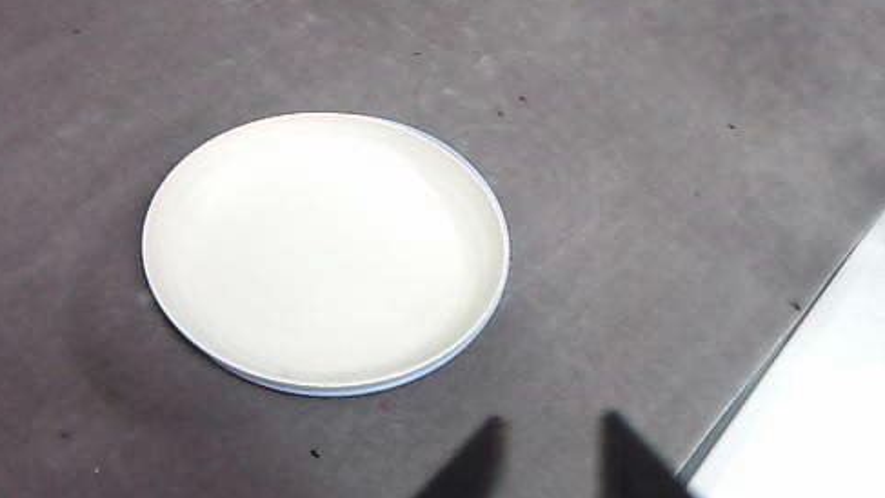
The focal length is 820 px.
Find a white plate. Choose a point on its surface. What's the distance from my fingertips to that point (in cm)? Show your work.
Where the fingertips would meet: pixel (561, 439), depth ≈ 12.3 cm
White plate: pixel (326, 249), depth ≈ 50.3 cm
Ahead = object depth − fingertip depth = 50.3 − 12.3 = 38.0 cm
Right of the fingertips ≈ -14.1 cm
Down from the fingertips ≈ -2.4 cm
Distance = √(ahead² + right² + down²) = √(38.0² + (-14.1)² + (-2.4)²) = 40.6 cm
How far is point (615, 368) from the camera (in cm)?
50.5
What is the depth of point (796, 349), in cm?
53.9
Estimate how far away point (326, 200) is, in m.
0.52
